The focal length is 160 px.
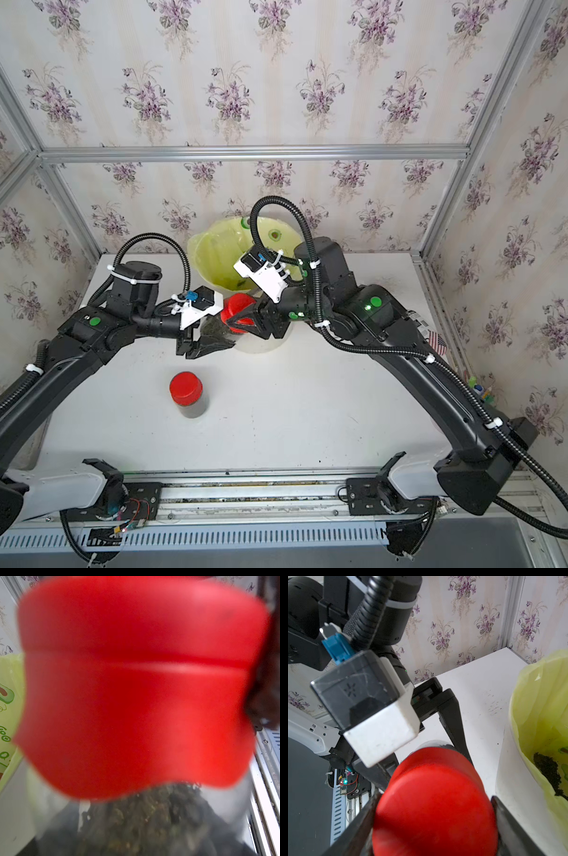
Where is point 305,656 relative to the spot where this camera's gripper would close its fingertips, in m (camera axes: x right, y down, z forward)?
(-0.130, -0.107, 0.070)

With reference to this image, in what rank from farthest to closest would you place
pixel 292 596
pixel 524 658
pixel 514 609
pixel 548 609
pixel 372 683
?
pixel 524 658, pixel 514 609, pixel 548 609, pixel 292 596, pixel 372 683

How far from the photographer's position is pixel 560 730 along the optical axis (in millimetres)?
318

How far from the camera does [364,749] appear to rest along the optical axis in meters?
0.080

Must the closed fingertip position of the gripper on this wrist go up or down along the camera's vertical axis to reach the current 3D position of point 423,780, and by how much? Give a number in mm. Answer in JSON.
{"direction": "up", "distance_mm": 21}

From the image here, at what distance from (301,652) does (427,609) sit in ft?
1.781

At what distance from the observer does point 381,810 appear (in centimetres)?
8.0

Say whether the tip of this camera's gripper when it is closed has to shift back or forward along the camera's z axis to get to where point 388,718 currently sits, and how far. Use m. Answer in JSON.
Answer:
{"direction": "back", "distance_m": 0.019}

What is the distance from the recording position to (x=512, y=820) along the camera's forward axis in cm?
7.2

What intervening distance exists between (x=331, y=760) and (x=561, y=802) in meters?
0.476

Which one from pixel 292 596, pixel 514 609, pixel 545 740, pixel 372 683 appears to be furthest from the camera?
pixel 514 609

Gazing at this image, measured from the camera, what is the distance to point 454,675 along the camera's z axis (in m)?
0.714

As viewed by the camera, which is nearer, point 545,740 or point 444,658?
point 545,740

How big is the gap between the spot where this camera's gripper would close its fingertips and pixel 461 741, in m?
0.081

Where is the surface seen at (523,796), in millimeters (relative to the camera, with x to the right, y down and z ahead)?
(125, 99, 200)

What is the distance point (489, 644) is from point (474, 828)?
0.848 metres

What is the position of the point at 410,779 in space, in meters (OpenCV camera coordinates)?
(-0.008, 0.029, 0.078)

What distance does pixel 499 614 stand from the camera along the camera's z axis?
68.4 centimetres

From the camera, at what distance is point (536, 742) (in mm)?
372

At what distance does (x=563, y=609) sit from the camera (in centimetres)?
48.8

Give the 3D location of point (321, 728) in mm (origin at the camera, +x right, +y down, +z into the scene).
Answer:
(-254, 27, 389)

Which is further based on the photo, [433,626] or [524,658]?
[524,658]

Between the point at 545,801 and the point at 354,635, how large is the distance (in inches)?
7.85

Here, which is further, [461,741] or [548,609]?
[548,609]

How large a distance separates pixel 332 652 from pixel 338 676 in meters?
0.020

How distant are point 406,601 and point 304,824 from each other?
0.611m

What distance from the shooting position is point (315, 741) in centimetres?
38.1
